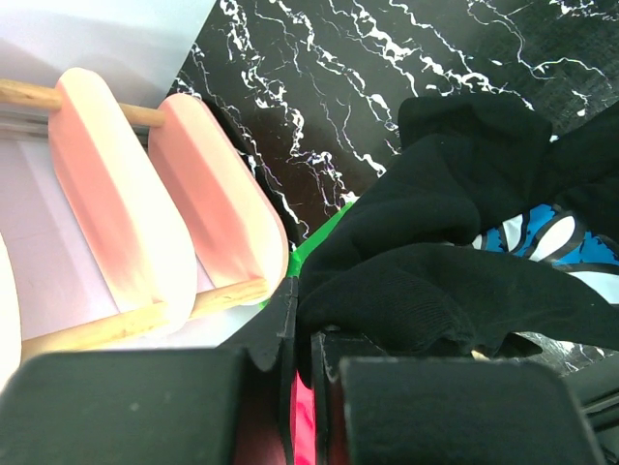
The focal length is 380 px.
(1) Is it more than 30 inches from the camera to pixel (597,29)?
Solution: no
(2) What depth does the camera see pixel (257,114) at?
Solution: 22.7 inches
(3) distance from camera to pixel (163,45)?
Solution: 24.2 inches
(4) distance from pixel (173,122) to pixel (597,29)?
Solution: 22.8 inches
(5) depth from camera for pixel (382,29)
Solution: 17.8 inches
